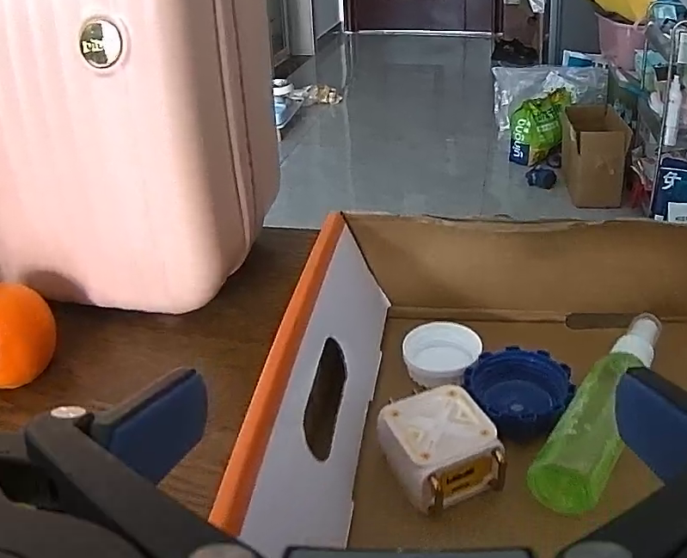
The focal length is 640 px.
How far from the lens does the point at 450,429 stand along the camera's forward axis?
0.262 metres

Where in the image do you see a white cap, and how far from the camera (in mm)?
(434,351), 329 mm

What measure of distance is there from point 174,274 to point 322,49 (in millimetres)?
4005

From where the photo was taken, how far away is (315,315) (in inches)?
11.29

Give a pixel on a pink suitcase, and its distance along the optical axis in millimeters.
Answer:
(55,150), 330 millimeters

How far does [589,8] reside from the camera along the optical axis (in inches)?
95.12

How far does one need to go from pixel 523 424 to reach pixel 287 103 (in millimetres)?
2746

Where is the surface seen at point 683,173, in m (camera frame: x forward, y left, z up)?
(1.668, -0.987, 0.295)

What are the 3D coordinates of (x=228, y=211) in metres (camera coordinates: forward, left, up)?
(0.361, 0.066, 0.037)

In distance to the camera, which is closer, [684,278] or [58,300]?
[684,278]

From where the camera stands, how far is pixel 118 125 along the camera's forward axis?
1.033 ft

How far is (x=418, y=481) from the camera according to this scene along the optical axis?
251 mm

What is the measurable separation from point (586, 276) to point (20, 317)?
323mm

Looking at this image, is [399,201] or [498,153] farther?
[498,153]

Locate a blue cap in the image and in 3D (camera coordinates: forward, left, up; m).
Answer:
[516,390], at (0.298, -0.082, -0.055)

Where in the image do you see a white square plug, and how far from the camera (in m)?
(441,437), 0.259 m

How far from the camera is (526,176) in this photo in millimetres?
2329

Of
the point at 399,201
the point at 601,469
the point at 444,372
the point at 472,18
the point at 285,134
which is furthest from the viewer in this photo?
the point at 472,18

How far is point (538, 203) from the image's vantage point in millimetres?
2136

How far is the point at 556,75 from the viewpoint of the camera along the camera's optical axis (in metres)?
2.403

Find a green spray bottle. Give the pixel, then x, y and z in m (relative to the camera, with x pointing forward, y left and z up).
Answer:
(588, 432), at (0.258, -0.103, -0.068)

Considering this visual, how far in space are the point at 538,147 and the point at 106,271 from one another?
7.106 ft
